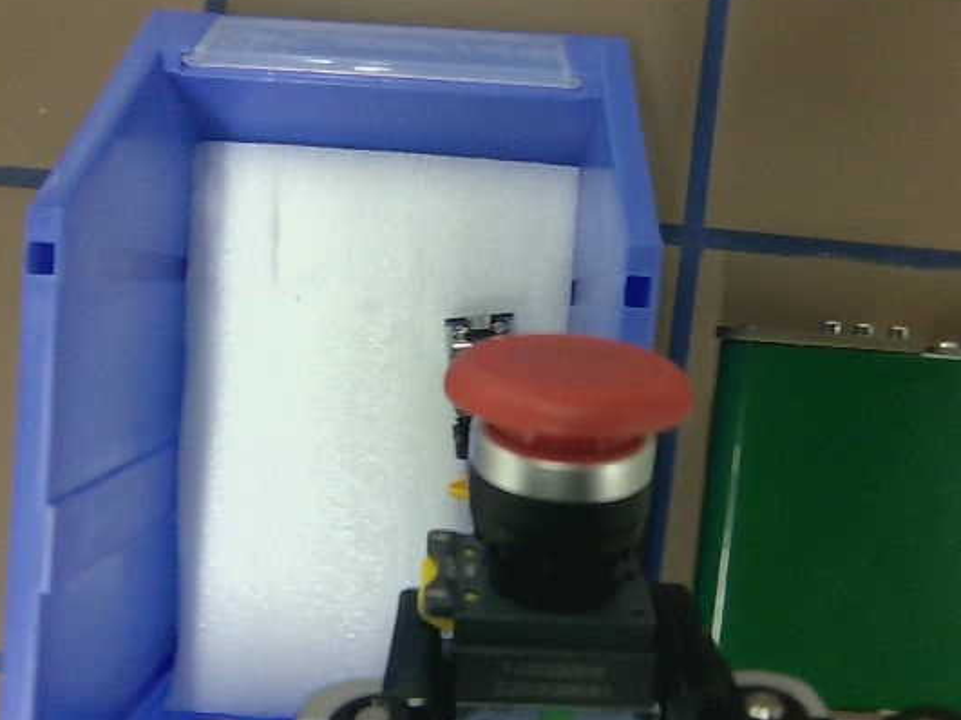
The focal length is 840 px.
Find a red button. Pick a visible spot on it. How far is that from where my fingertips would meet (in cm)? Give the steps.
Where the fingertips would meet: at (540, 638), depth ~ 16.0 cm
Red button: at (556, 397), depth ~ 12.8 cm
Forward = object depth - fingertip depth = 12.8 - 16.0 = -3.2 cm
Right of the fingertips ~ 0.0 cm
Down from the fingertips ~ -4.8 cm
Total distance = sqrt(forward**2 + right**2 + down**2) = sqrt((-3.2)**2 + 0.0**2 + (-4.8)**2) = 5.8 cm
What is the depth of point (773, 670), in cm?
34.5
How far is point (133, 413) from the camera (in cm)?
33.3
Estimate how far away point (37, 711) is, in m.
0.275
